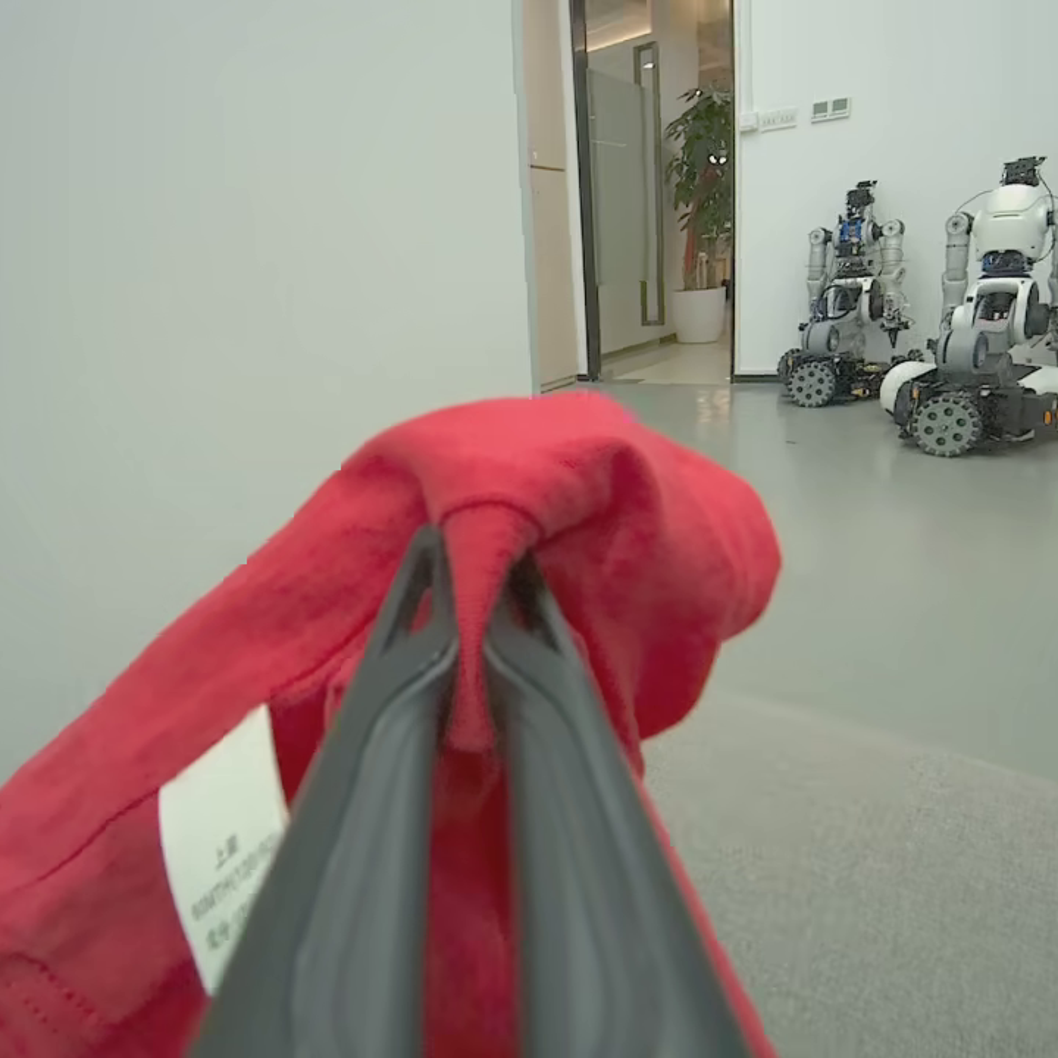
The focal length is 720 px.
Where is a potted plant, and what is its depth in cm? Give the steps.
Location: (700, 134)
Endpoints: (700, 87), (700, 341)
Apparent size = 341 − 87 = 254 px
Actual size ≈ 150.1 cm
Distance from the camera = focal length × actual size / apparent size = 720 × 150.1 / 254 = 425.5 cm
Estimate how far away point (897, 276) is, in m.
3.347
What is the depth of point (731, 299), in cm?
405.1
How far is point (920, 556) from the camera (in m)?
1.797
